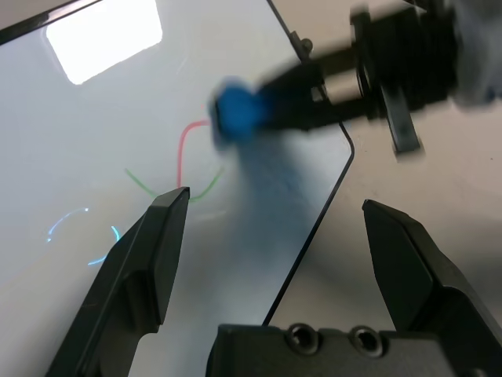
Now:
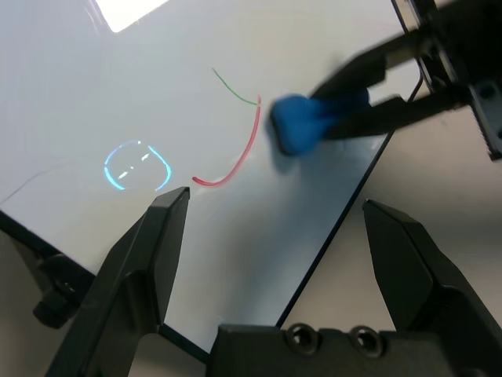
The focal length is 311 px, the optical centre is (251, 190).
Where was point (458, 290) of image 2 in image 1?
on the gripper
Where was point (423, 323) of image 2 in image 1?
on the gripper
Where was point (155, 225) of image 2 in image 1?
on the gripper
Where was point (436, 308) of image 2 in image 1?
on the gripper
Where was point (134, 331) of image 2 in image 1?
on the gripper
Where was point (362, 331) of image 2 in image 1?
on the gripper
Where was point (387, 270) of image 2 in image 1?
on the gripper
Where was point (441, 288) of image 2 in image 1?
on the gripper
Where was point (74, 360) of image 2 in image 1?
on the gripper
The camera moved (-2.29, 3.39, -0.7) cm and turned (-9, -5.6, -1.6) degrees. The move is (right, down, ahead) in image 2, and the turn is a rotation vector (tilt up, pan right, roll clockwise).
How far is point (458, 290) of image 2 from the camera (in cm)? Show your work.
In image 1: it moves with the camera, so can't triangulate
Depth ≈ 7.6 cm
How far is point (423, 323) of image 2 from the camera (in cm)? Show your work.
In image 1: it moves with the camera, so can't triangulate
Depth ≈ 8.5 cm
